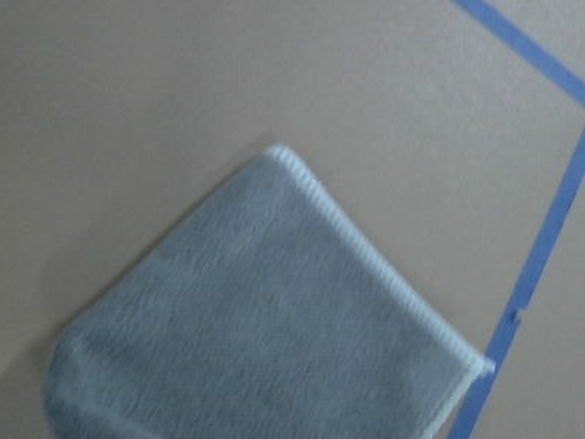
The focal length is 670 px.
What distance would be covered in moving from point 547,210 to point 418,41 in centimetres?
9.4

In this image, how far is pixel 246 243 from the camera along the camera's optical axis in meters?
0.249

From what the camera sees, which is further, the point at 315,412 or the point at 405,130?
the point at 405,130

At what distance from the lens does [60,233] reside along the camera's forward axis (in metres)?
0.235

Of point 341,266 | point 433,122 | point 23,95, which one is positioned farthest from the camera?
point 433,122

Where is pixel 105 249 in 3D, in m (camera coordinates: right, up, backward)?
(-0.066, -0.011, -0.239)

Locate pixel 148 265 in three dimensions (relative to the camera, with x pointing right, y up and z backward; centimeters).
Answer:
(-5.1, -1.6, -23.9)

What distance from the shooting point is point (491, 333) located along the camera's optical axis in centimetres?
28.4

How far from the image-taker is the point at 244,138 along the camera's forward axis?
0.844ft

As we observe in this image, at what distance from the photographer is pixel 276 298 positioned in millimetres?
250

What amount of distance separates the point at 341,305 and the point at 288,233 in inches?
1.38

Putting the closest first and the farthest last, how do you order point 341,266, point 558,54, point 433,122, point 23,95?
1. point 23,95
2. point 341,266
3. point 433,122
4. point 558,54

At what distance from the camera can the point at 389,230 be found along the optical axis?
27.2 cm

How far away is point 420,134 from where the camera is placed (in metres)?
0.281

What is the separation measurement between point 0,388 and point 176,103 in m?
0.115

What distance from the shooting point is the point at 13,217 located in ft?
0.758

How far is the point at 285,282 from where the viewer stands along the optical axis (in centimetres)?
25.2

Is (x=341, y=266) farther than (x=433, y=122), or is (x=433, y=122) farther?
(x=433, y=122)

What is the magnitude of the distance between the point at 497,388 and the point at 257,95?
15.7 cm

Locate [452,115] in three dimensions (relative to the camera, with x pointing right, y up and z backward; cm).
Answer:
(6.8, 4.4, -28.6)

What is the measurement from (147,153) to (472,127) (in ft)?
0.450

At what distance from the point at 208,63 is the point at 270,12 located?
1.29 inches

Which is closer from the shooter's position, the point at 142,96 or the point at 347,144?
the point at 142,96
